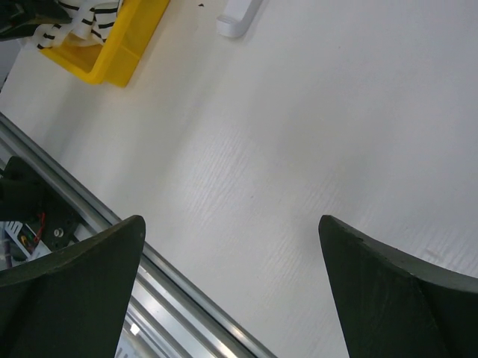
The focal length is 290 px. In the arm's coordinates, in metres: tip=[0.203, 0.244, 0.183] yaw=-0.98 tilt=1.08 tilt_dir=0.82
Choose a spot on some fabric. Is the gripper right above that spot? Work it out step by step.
Fabric: at (93, 16)
Going straight down, the gripper lands at: (298, 225)
Gap right in the picture: about -0.258 m
Gap up in the picture: about 0.281 m
Picture right, in the arm's axes = (cos(yaw), sin(yaw)) = (cos(-0.98), sin(-0.98)) = (0.557, -0.830)
Picture up, in the arm's axes = (-sin(yaw), cos(yaw)) = (0.830, 0.557)
Move = gap right * picture right + gap up * picture up = -0.258 * (0.557, -0.830) + 0.281 * (0.830, 0.557) = (0.090, 0.371) m
New position = tip + move = (0.203, 0.244) + (0.090, 0.371) = (0.293, 0.615) m
Length of the move = sqrt(0.090^2 + 0.371^2) = 0.382 m
Lined up (within 0.02 m)? 0.382 >= 0.02, so no
